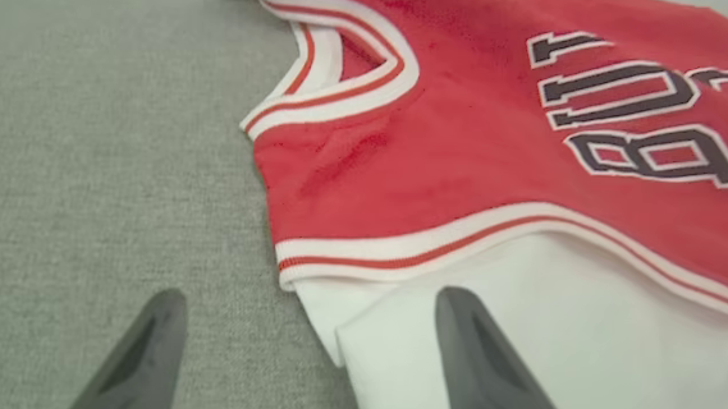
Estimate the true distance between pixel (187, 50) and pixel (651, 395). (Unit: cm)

24.7 cm

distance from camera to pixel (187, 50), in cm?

30.5 cm

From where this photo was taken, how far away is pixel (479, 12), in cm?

31.1 cm

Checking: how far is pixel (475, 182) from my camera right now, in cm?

22.6 cm

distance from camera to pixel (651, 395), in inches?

6.5 in

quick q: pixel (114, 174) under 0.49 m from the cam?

Yes

